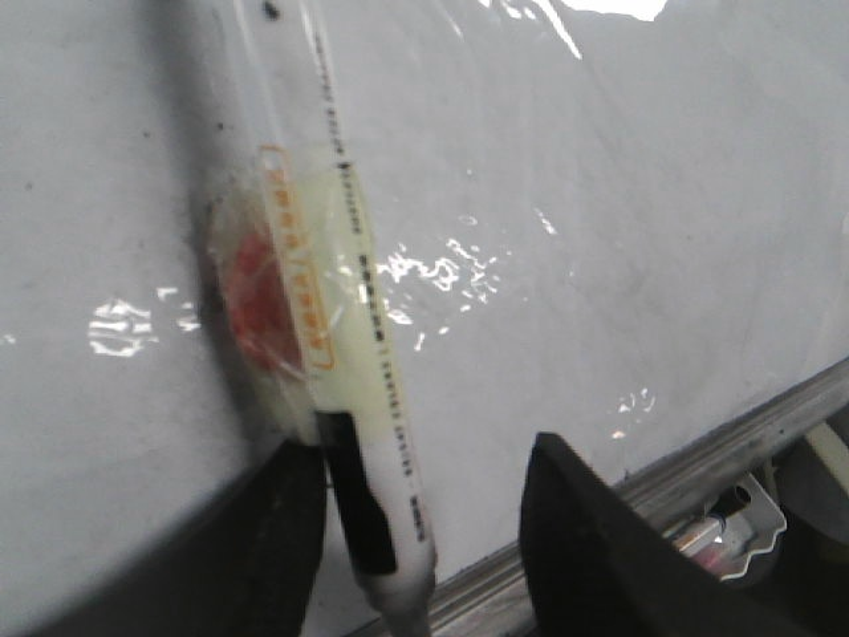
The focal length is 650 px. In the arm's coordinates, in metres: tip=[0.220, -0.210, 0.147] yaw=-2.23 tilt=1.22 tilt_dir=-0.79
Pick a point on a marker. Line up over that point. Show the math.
Marker: at (316, 218)
Going straight down, the gripper lands at: (358, 567)
Offset right in the image ≈ -0.032 m
Offset up in the image ≈ 0.015 m
Image right, in the arm's axes = (cos(yaw), sin(yaw)) = (cos(-2.23), sin(-2.23)) = (-0.612, -0.790)
Image up, in the arm's axes = (-sin(yaw), cos(yaw)) = (0.790, -0.612)
Move = offset right × image right + offset up × image up = -0.032 × (-0.612, -0.790) + 0.015 × (0.790, -0.612) = (0.031, 0.016) m
Target = tip + move = (0.220, -0.210) + (0.031, 0.016) = (0.251, -0.194) m
Length of the move = √(0.031² + 0.016²) = 0.035 m
Already lined up (within 0.02 m)? 0.035 ≥ 0.02, so no
